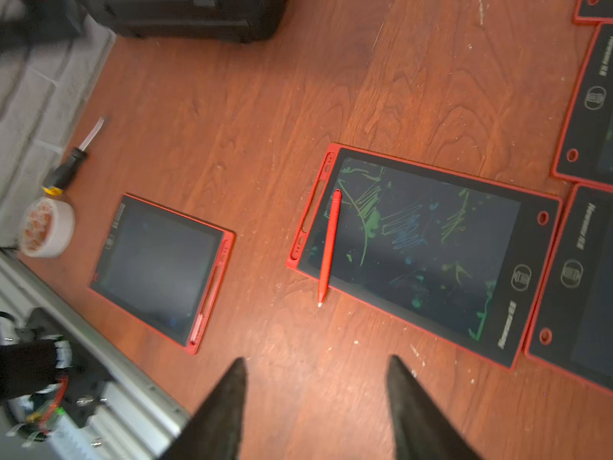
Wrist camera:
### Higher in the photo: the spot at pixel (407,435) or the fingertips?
the fingertips

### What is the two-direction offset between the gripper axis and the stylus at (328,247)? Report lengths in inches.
right 0.2 inches and down 2.1 inches

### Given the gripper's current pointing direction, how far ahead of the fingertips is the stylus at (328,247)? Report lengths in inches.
6.9 inches

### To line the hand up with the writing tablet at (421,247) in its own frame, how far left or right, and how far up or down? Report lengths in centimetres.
right 9.5 centimetres and down 4.0 centimetres

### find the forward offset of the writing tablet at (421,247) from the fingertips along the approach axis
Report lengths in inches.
6.1 inches

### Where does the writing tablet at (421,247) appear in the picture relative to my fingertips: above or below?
above

